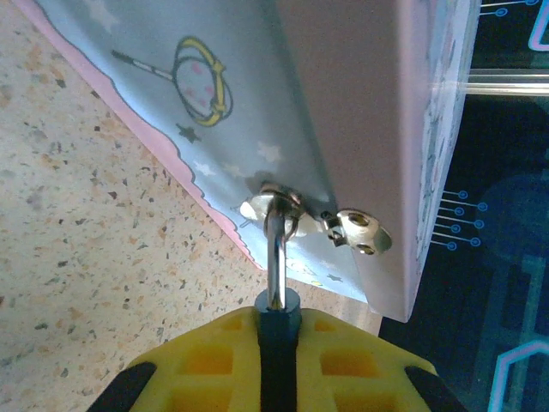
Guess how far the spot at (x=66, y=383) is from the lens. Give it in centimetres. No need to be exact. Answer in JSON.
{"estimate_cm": 9}
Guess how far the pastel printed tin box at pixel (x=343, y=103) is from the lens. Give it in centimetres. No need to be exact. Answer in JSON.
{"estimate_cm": 5}
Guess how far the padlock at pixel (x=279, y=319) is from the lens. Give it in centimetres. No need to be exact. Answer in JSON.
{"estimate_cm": 7}
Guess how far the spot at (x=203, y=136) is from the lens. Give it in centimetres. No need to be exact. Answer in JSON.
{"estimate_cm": 8}
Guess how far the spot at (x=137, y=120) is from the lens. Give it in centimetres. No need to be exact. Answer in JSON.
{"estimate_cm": 9}
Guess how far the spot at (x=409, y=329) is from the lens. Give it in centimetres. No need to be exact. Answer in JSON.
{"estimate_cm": 66}
